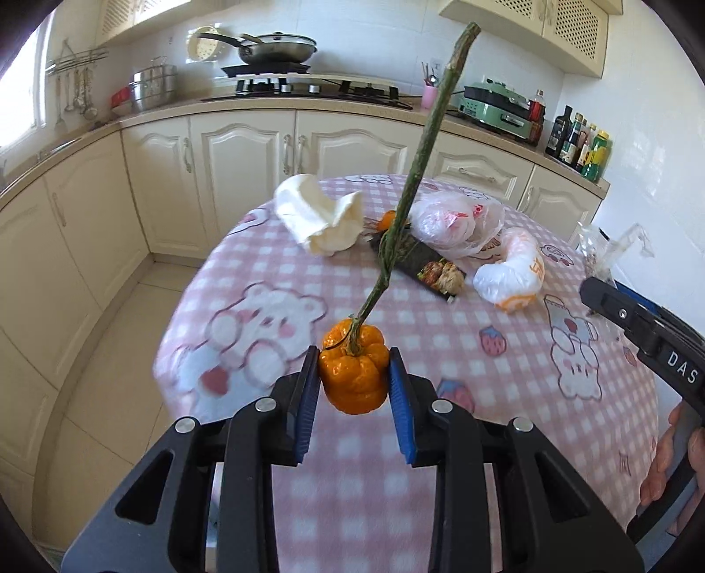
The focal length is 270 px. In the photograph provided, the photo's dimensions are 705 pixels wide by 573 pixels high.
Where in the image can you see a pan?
[278, 49]

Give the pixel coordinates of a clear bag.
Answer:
[454,221]

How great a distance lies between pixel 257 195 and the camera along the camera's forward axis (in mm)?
914

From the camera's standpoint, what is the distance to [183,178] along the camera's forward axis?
2.826 feet

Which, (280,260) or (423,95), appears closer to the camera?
(280,260)

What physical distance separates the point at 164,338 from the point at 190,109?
0.92 m

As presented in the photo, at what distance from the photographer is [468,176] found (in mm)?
797

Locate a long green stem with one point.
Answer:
[419,163]

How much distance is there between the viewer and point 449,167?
78.5 cm

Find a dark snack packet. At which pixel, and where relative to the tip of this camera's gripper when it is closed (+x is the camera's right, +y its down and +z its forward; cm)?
[428,265], offset (7.2, -5.5, 12.0)

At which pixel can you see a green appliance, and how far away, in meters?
(498, 104), 0.704 meters

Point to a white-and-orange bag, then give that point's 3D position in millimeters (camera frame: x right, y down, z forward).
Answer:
[513,276], at (145, -9, 213)

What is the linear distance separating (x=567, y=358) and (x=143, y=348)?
1246mm

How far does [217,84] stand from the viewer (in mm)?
1027

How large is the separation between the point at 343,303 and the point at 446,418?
0.15m

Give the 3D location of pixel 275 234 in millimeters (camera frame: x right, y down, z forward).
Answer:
(-78, -53, 266)

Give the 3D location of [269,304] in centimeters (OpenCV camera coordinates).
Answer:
(-6.2, 1.4, 19.9)

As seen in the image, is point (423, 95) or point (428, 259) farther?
point (423, 95)

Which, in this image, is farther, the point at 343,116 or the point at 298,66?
the point at 298,66

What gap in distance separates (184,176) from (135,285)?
637 mm

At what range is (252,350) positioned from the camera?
6.62 inches

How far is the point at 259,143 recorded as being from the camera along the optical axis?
77.5 cm

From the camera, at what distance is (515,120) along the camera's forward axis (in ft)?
2.34
